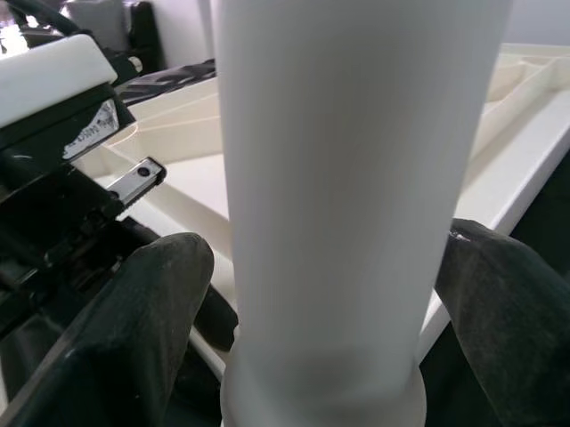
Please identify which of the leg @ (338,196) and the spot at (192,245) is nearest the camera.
The leg @ (338,196), by the look of it.
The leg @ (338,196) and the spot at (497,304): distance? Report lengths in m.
I'd say 0.039 m.
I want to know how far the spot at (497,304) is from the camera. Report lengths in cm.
About 6.7 cm.
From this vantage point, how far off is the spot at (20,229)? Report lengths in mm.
Somewhere near 120 mm.
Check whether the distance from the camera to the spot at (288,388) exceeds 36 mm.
Yes.
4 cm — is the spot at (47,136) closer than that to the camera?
No.
